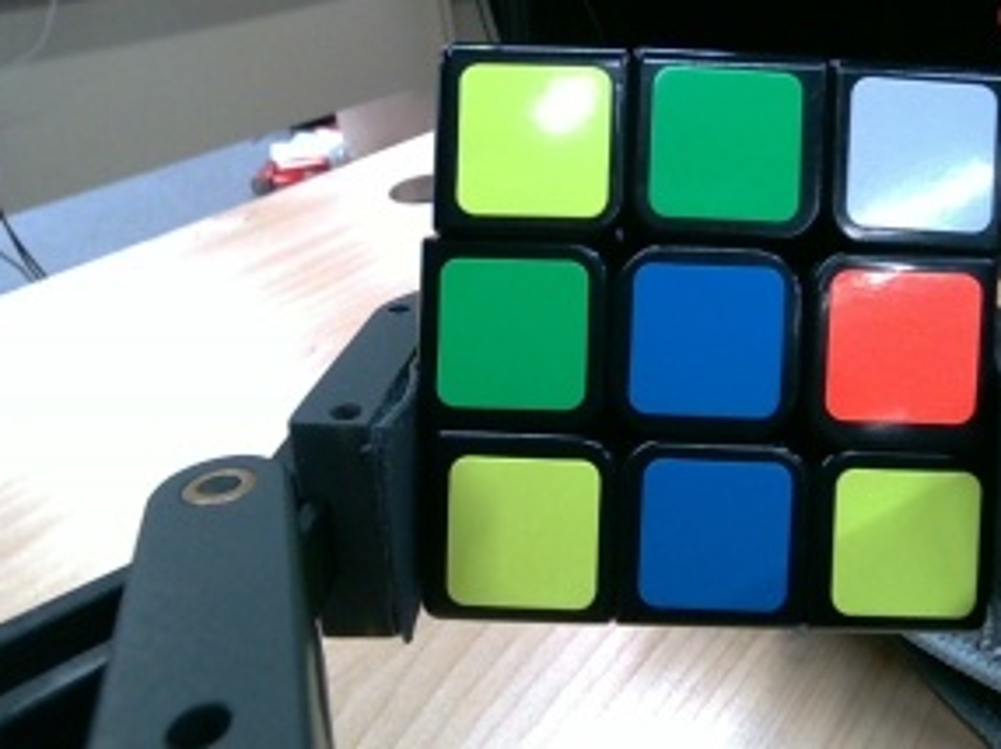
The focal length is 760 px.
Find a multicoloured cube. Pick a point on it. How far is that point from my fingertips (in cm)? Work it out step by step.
Where the fingertips would meet: pixel (669, 379), depth ~ 11.4 cm
Multicoloured cube: pixel (712, 285), depth ~ 8.2 cm
Ahead = object depth - fingertip depth = 8.2 - 11.4 = -3.2 cm
Right of the fingertips ~ 0.2 cm
Down from the fingertips ~ -1.2 cm
Total distance = sqrt(ahead**2 + right**2 + down**2) = sqrt((-3.2)**2 + 0.2**2 + (-1.2)**2) = 3.4 cm
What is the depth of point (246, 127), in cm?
158.8
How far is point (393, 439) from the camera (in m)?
0.075
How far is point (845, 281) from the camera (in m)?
0.082
